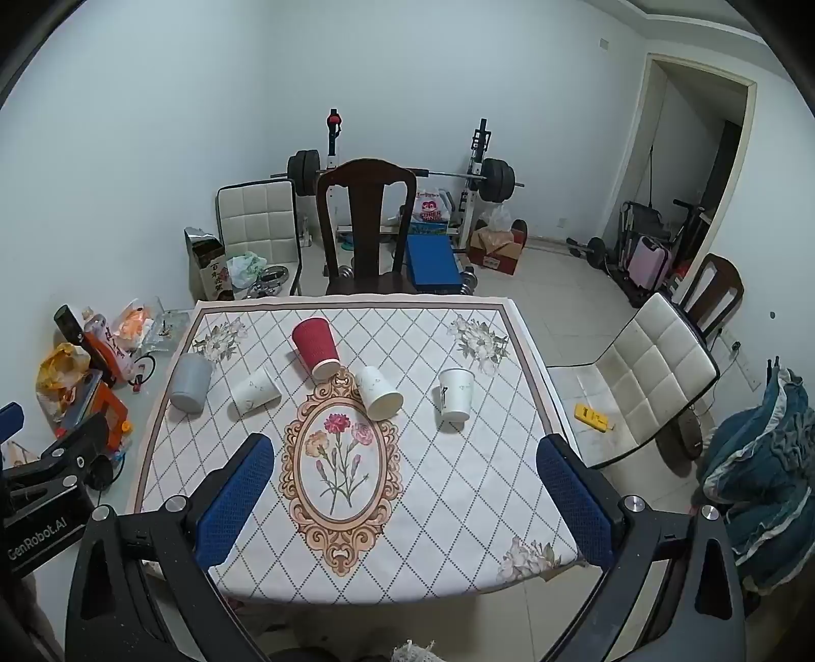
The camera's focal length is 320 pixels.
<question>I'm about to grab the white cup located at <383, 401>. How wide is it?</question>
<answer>2.3 inches.</answer>
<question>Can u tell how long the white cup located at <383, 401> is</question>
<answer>4.0 inches.</answer>
